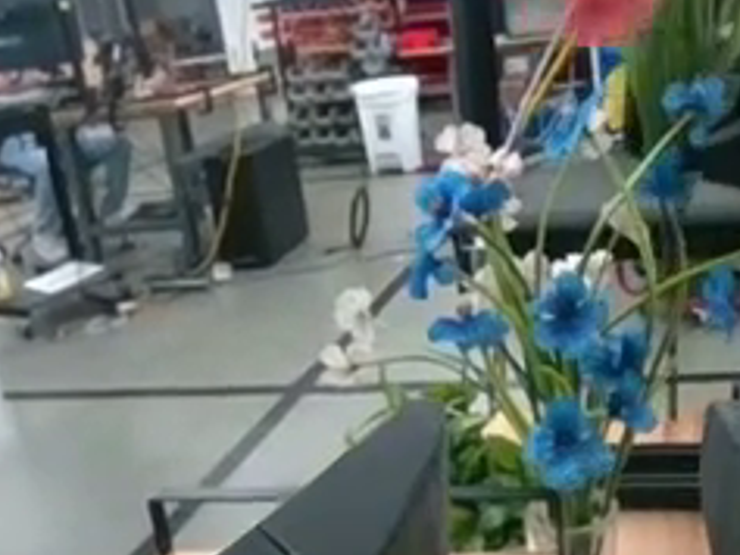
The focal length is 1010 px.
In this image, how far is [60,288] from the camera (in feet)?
14.242

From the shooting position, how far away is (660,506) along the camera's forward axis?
78.0cm

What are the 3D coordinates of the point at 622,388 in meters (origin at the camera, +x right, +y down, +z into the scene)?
(0.117, 0.051, 0.455)

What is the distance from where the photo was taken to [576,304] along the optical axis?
1.490 feet

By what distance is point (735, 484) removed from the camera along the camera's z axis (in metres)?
0.090

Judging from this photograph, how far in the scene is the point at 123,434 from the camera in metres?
3.219

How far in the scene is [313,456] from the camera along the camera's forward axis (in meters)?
2.853

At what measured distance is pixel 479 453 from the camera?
24.38 inches

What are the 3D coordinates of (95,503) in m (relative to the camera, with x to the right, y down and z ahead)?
(-0.722, 0.605, 2.806)

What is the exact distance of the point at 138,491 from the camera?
2848 mm

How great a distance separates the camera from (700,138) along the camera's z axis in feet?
1.581

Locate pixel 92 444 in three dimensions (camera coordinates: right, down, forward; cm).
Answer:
(-83.2, 50.8, 319.9)
